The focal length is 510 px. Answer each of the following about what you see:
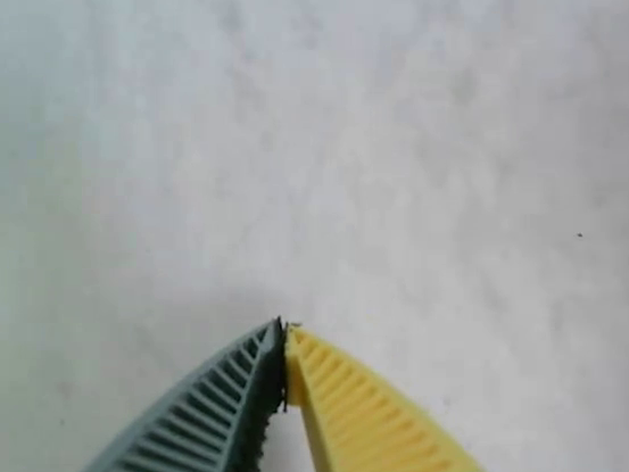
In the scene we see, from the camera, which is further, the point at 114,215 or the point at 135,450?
the point at 114,215

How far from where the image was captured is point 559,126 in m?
0.145

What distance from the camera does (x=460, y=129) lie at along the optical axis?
149 mm

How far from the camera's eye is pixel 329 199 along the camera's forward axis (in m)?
0.149

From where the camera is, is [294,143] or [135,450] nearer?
[135,450]

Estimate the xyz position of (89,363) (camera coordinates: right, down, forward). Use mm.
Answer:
(-65, 37, 148)

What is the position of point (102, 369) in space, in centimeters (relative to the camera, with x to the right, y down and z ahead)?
(-6.0, 3.8, 14.7)

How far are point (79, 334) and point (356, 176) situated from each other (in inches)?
3.66

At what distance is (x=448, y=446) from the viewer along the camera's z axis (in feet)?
0.289

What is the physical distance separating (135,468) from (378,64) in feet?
0.407

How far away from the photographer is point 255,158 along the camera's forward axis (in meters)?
0.154

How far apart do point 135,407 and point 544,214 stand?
126mm

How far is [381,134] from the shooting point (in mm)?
151

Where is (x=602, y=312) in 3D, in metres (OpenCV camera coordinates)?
(0.076, 0.020, 0.135)

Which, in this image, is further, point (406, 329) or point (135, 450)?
point (406, 329)

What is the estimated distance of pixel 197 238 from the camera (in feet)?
0.492

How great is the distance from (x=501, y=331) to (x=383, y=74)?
8.1cm

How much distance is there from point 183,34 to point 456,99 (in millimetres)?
87

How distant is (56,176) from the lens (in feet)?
0.527

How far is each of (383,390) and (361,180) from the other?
66 millimetres

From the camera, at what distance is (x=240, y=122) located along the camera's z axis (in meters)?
0.156
